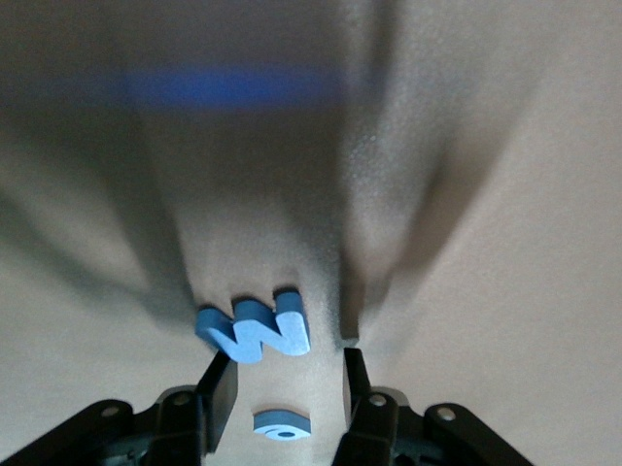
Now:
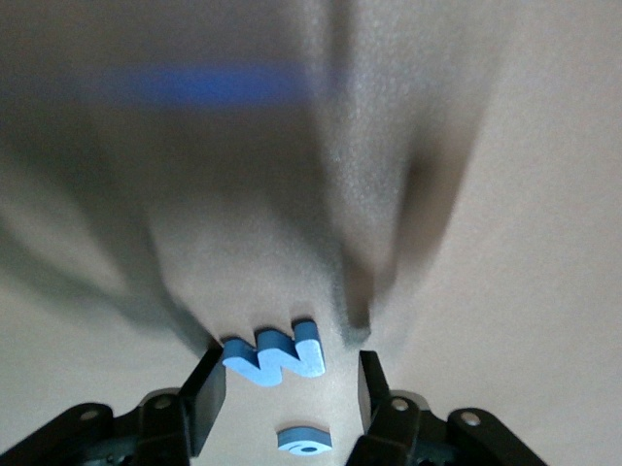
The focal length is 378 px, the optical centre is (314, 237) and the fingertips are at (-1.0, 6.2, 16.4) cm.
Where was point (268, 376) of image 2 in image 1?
[246, 351]
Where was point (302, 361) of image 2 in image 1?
[284, 337]
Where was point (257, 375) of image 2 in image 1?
[234, 350]
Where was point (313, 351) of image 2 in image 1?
[296, 326]
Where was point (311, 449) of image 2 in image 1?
[288, 434]
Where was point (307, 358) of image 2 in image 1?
[290, 334]
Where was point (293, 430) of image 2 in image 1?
[271, 413]
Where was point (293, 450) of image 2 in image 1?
[269, 434]
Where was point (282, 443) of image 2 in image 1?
[258, 425]
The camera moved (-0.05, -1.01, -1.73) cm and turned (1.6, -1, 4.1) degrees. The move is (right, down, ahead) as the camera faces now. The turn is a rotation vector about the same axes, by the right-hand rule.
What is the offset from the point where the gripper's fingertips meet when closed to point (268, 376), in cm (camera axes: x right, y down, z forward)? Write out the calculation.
In image 1: (246, 351)
Lens distortion: small
With the camera's turn undone = (246, 351) rotated by (-1.6, 1, -4.1) degrees = (261, 367)
Shift in y = 367 - 376 = -9 px, too small to triangulate
Depth ≈ 15.9 cm
Right of the camera = (x - centre x) · depth / focal length = (268 - 314) · 15.9 / 378 = -1.9 cm
Down from the camera = (y - centre y) · depth / focal length = (376 - 237) · 15.9 / 378 = 5.8 cm
Offset = (right, down, depth) - fingertips = (-1.9, 5.8, 15.9) - (-1.0, 6.2, 16.4) = (-0.9, -0.4, -0.5) cm
If I closed now, would that point be between the fingertips? yes
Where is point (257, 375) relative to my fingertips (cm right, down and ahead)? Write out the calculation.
In image 1: (234, 350)
Lens distortion: small
With the camera's turn undone = (234, 350) rotated by (-1.6, 1, -4.1) degrees = (249, 366)
Shift in y = 366 - 375 = -9 px, too small to triangulate
Depth ≈ 15.7 cm
Right of the camera = (x - centre x) · depth / focal length = (257 - 314) · 15.7 / 378 = -2.4 cm
Down from the camera = (y - centre y) · depth / focal length = (375 - 237) · 15.7 / 378 = 5.7 cm
Offset = (right, down, depth) - fingertips = (-2.4, 5.7, 15.7) - (-1.0, 6.2, 16.4) = (-1.4, -0.5, -0.7) cm
If I closed now, would that point be between the fingertips? yes
